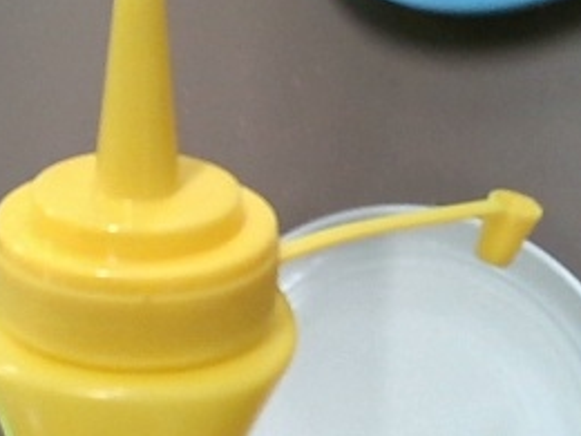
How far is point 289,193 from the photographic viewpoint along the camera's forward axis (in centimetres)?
40.2

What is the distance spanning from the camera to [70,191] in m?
0.10

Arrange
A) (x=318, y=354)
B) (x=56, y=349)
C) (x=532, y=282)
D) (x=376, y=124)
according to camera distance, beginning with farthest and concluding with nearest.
1. (x=376, y=124)
2. (x=318, y=354)
3. (x=532, y=282)
4. (x=56, y=349)

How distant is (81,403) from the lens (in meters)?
0.10

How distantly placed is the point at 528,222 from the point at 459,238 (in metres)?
0.03

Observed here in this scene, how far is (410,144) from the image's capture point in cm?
38.4

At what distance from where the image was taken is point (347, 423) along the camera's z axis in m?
0.36

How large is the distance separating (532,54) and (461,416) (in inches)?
5.96

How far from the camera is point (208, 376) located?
0.10 meters

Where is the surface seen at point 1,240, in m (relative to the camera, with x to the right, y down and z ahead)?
(-0.034, 0.003, 0.100)

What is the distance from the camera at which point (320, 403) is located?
0.36 metres

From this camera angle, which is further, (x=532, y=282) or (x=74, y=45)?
(x=74, y=45)

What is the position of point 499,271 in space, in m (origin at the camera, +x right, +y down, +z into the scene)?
(0.079, 0.021, 0.341)

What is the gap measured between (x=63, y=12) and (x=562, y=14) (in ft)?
0.89

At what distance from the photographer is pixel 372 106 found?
1.301 feet

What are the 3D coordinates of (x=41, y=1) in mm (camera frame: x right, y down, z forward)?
(-147, -127, 501)

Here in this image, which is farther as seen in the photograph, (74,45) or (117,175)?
(74,45)

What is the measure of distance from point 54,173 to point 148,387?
31 millimetres

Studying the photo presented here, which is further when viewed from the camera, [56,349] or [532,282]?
[532,282]

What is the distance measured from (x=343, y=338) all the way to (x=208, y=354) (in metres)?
0.27

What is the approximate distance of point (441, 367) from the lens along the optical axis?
1.138 ft

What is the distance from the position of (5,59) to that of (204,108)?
0.15 metres

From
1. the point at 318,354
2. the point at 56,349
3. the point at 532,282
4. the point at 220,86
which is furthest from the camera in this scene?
the point at 220,86
